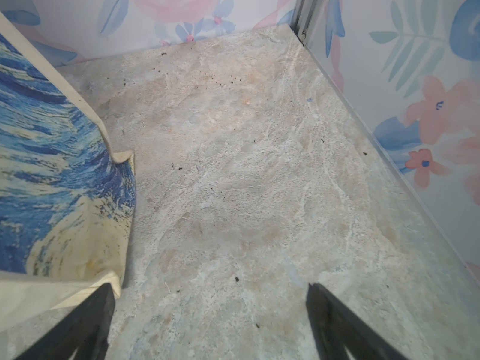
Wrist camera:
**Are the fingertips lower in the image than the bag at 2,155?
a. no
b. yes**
b

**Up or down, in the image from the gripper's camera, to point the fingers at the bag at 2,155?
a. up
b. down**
a

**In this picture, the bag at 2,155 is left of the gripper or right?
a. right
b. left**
b

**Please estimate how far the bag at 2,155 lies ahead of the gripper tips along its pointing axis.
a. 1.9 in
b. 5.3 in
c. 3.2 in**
a

